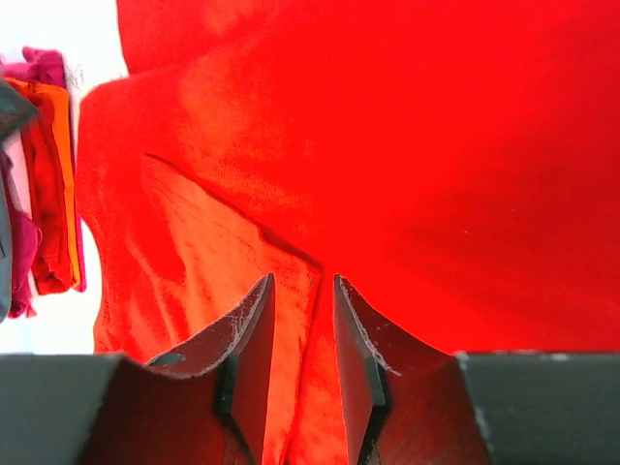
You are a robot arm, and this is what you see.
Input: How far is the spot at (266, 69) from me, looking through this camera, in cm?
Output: ~18.1 centimetres
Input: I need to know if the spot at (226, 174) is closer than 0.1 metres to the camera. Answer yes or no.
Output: no
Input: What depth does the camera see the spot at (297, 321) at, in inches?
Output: ~7.8 inches
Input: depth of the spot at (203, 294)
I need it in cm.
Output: ~24.6 centimetres
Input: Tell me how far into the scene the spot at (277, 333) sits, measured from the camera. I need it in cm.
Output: ~20.8 centimetres
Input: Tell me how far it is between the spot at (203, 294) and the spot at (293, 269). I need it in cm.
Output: ~8.3 centimetres
